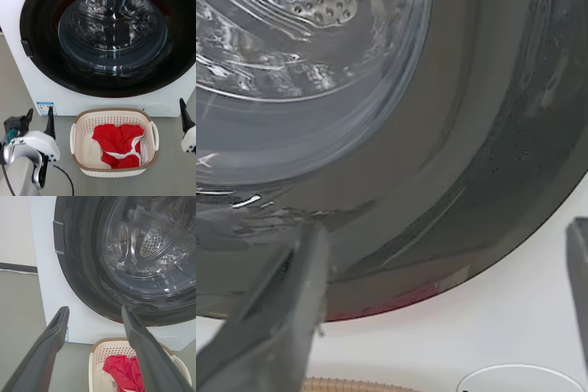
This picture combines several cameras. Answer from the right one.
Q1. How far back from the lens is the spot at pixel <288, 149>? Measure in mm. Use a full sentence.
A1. The distance from the camera to the spot at pixel <288, 149> is 397 millimeters.

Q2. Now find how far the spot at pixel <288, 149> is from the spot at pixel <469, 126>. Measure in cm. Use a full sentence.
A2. From the spot at pixel <469, 126> to the spot at pixel <288, 149> it is 13.8 centimeters.

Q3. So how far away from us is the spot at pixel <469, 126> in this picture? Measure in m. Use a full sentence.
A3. Measured from the camera, the spot at pixel <469, 126> is 0.316 meters away.

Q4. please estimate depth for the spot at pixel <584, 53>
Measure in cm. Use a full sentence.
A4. From the viewpoint of this photo, the spot at pixel <584, 53> is 26.7 centimeters away.

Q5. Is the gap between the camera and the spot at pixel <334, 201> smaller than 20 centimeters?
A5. No

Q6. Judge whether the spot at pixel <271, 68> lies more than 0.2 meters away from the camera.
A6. Yes

